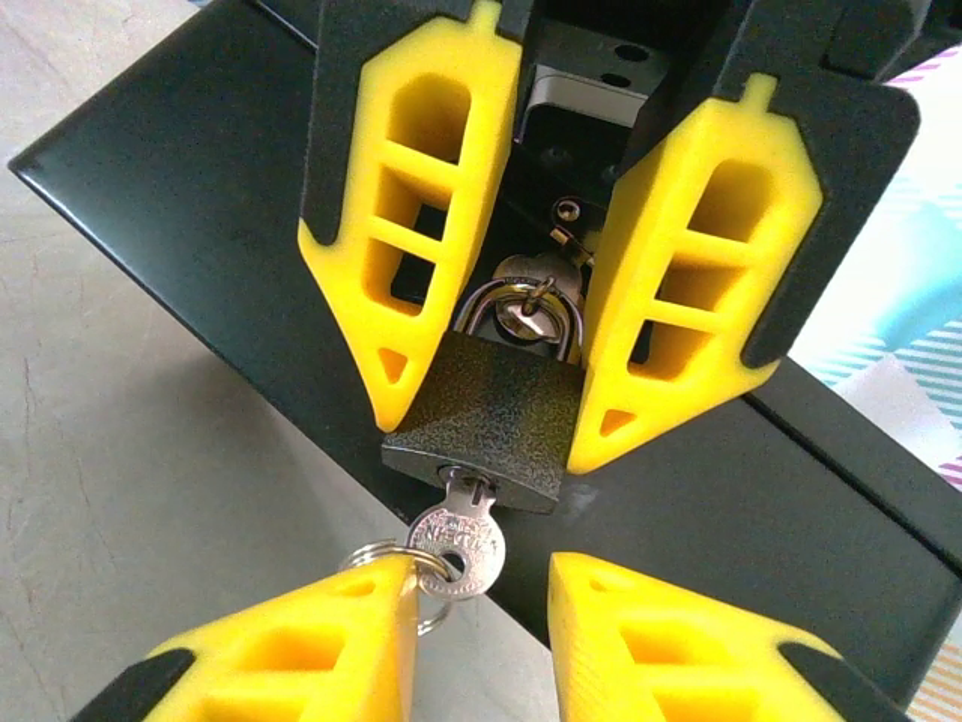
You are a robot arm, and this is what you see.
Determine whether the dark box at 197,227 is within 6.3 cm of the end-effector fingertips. no
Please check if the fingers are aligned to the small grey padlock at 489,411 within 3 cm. yes
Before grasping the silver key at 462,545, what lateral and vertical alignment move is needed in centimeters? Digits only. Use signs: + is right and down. -0.3, -0.1
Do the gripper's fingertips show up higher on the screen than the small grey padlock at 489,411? no
